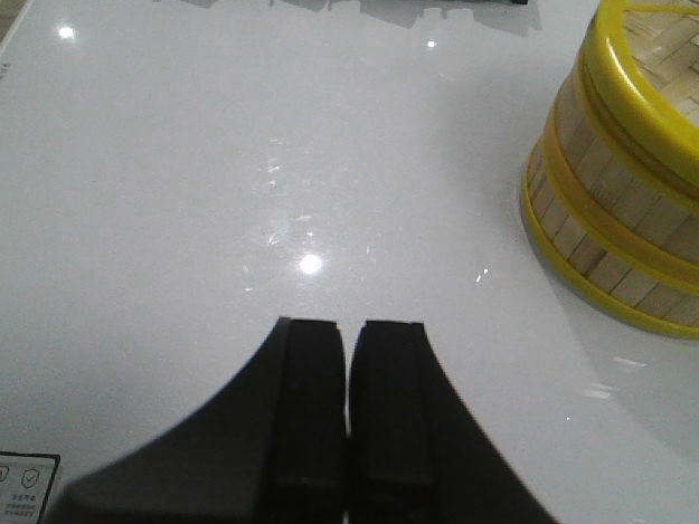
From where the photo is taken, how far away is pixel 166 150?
455 millimetres

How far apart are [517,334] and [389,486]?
33.4 cm

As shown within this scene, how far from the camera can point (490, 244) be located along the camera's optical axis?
425mm

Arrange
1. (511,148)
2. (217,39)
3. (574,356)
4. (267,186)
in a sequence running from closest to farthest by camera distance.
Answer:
(574,356), (267,186), (511,148), (217,39)

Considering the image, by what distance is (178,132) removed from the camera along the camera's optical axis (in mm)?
466

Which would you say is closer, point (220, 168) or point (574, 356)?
point (574, 356)

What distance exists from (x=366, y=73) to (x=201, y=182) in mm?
196

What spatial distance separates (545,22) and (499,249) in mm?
302

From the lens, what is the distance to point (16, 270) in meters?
0.393

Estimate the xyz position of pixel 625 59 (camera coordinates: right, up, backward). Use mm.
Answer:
(159, 117, -313)

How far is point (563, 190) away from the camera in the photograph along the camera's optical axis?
376 millimetres

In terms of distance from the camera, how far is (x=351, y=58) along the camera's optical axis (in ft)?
1.741

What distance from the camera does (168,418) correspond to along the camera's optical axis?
345 millimetres

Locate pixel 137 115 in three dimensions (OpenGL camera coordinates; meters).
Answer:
(-0.185, 0.128, -0.475)

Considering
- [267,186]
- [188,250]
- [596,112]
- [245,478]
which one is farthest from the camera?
[267,186]

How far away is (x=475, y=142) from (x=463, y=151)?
0.017 meters

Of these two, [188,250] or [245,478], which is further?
[188,250]

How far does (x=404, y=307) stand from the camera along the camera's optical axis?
393 mm

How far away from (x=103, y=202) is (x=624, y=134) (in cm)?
36.6

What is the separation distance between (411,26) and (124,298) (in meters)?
0.391

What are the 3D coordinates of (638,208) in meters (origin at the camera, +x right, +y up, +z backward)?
(0.171, 0.032, -0.327)

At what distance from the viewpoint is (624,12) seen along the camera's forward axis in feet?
1.137

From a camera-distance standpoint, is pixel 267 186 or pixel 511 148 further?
pixel 511 148
